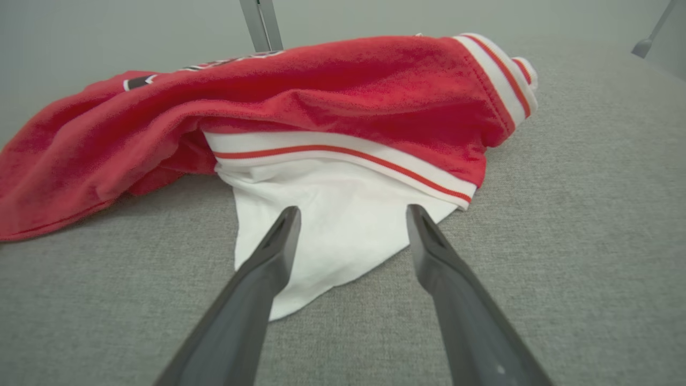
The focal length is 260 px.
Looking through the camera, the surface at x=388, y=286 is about 5 inches away.
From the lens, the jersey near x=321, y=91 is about 6 inches away.
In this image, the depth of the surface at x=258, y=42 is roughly 26 inches.
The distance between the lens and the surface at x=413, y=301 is 5 inches.
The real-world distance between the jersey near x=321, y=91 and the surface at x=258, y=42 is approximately 26 inches.
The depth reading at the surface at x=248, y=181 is 6 inches.
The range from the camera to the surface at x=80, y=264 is 6 inches.
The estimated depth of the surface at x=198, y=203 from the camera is 7 inches.
